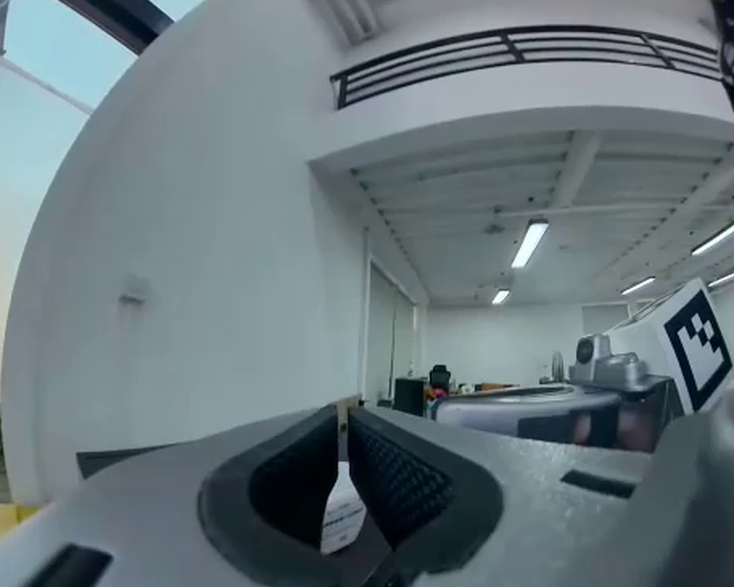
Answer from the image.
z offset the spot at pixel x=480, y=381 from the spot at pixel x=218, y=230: 12.3ft.
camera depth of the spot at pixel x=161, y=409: 2.1ft.
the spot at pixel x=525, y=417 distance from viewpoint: 0.3ft.
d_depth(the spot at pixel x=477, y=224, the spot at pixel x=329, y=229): 2.8ft.
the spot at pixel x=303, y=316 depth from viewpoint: 4.8ft.
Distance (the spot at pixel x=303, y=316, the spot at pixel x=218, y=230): 2.4ft.
